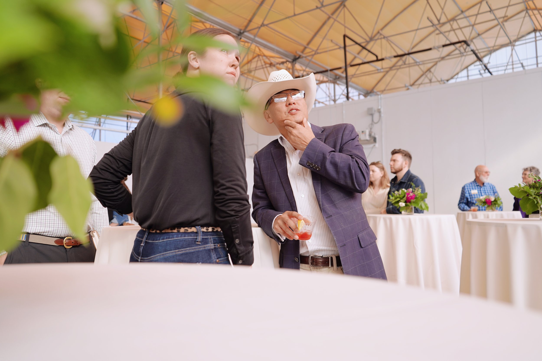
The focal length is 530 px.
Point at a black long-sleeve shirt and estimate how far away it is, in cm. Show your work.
Position in the image: (182, 175)
Endpoints: (112, 149), (247, 198)
Size in pixels = sqrt((247 - 112)^2 + (198 - 149)^2) = 144 px
Actual size: about 44.3 cm
Distance = focal length * actual size / size in pixels = 530 * 44.3 / 144 = 163.0 cm
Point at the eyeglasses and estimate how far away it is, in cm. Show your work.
Position in the image: (285, 97)
Endpoints: (265, 104), (304, 92)
Size in pixels = sqrt((304 - 265)^2 + (104 - 92)^2) = 41 px
Actual size: about 16.4 cm
Distance = focal length * actual size / size in pixels = 530 * 16.4 / 41 = 212.0 cm
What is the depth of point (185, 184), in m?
1.618
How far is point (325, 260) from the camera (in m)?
1.925
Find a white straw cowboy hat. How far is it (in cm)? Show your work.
Position in the image: (271, 90)
Endpoints: (245, 119), (311, 72)
Size in pixels = sqrt((311 - 245)^2 + (119 - 72)^2) = 81 px
Actual size: about 33.6 cm
Distance = focal length * actual size / size in pixels = 530 * 33.6 / 81 = 219.9 cm
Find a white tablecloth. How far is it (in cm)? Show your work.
Position in the image: (125, 240)
Endpoints: (97, 245), (278, 250)
Size in pixels = sqrt((278 - 97)^2 + (250 - 245)^2) = 181 px
Actual size: about 71.1 cm
Distance = focal length * actual size / size in pixels = 530 * 71.1 / 181 = 208.2 cm
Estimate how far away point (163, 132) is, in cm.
163.6
